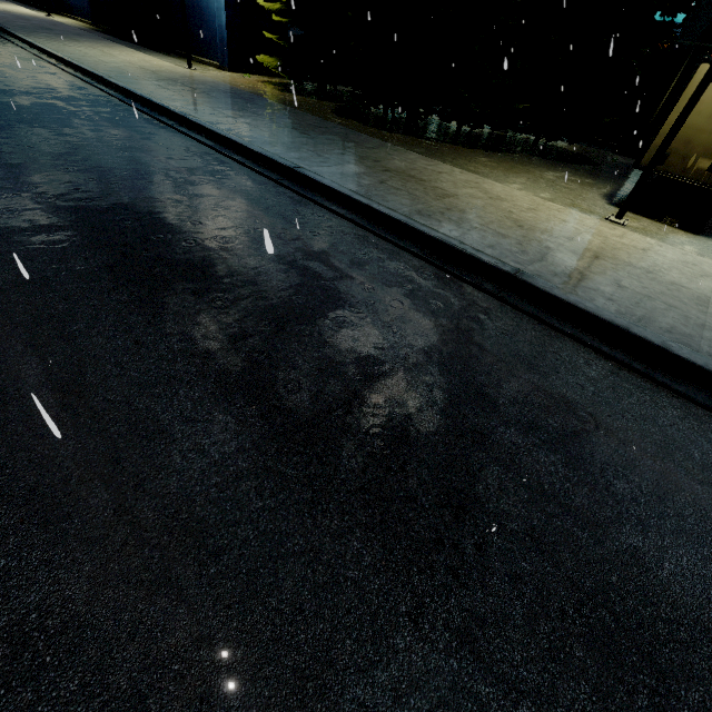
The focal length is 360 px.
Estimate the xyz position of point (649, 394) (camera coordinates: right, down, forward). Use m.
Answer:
(3.49, 0.46, 4.23)

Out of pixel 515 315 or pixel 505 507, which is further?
pixel 515 315

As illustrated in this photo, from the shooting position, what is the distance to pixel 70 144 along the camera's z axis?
24.9 feet

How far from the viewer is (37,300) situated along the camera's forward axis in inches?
148

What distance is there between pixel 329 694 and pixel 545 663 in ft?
4.21

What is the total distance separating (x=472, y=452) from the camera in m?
3.18

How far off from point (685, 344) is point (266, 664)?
5926 millimetres

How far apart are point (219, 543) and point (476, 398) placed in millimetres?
2670

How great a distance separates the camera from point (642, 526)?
2.89 meters

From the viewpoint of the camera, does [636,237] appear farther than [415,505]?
Yes

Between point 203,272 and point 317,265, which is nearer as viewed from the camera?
point 203,272

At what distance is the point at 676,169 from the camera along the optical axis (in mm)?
9562

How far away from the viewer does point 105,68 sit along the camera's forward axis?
14.0 meters

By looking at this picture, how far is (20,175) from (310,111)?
40.0 ft

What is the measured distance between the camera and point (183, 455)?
272cm

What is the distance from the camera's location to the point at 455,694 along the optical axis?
194 cm

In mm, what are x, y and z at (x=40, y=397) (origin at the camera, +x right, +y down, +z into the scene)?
(-2570, 340, 2900)

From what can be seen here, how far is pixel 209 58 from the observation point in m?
22.6

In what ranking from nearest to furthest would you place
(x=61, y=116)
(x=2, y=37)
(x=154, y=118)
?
(x=61, y=116), (x=154, y=118), (x=2, y=37)

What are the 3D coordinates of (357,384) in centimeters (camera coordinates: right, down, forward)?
(2, 29, 359)

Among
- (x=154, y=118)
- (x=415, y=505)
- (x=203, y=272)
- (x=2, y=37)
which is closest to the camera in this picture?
(x=415, y=505)

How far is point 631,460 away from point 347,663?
10.3ft

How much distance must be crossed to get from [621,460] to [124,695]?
13.4ft
